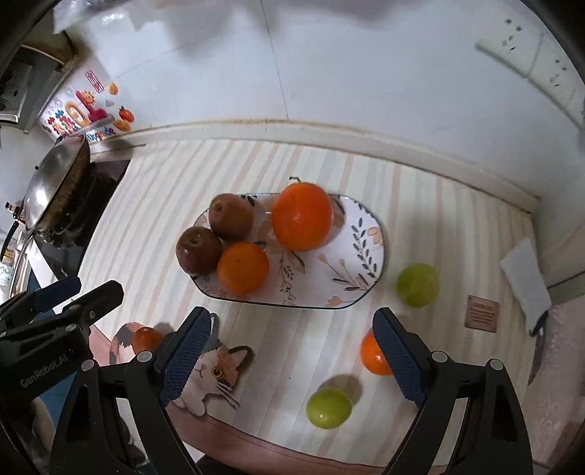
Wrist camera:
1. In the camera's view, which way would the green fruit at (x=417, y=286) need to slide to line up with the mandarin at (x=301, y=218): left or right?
left
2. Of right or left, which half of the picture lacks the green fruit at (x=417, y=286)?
left
